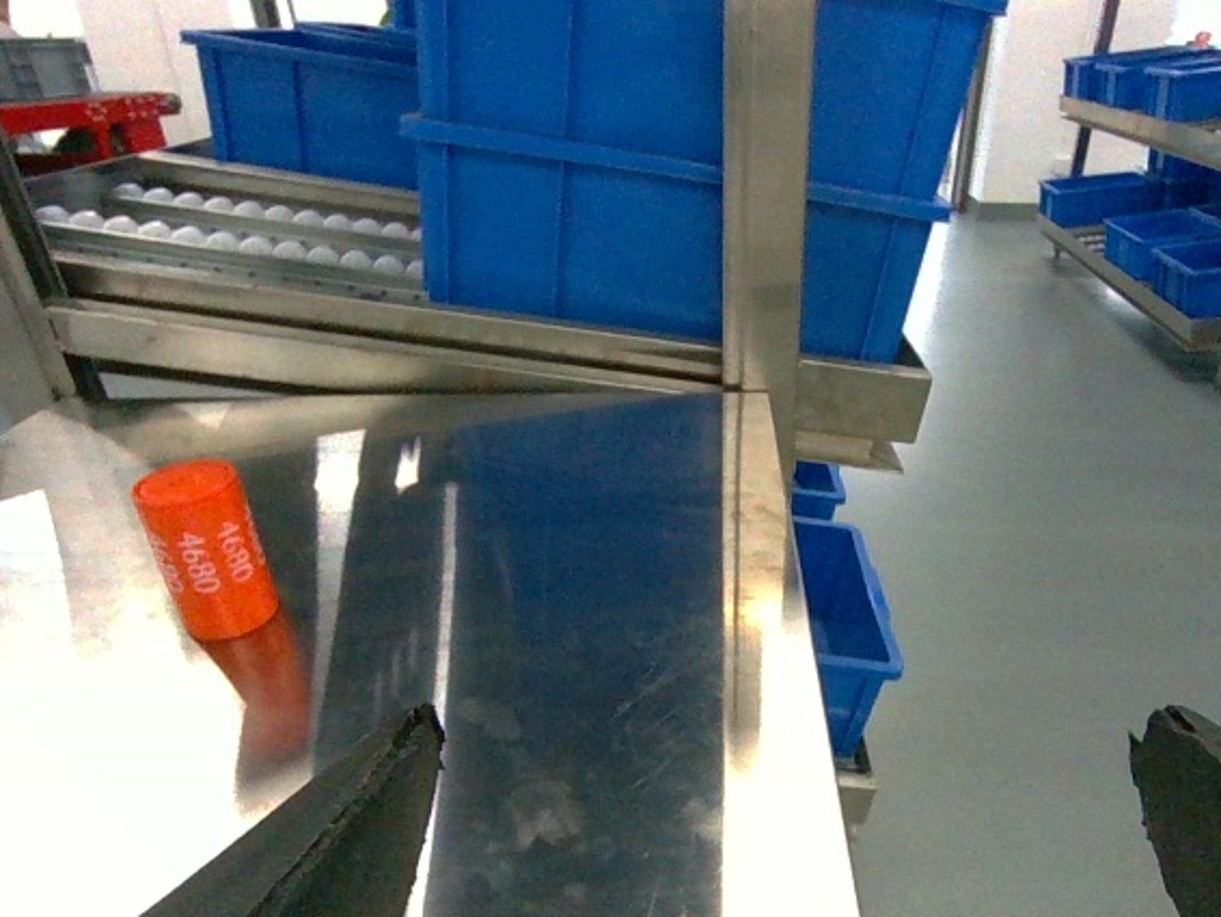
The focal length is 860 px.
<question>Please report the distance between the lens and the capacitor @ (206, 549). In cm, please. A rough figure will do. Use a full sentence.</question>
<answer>Seen from the camera, the capacitor @ (206, 549) lies at a depth of 42 centimeters.</answer>
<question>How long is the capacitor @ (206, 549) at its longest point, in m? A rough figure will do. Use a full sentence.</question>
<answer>Measured end to end, the capacitor @ (206, 549) is approximately 0.10 meters.</answer>
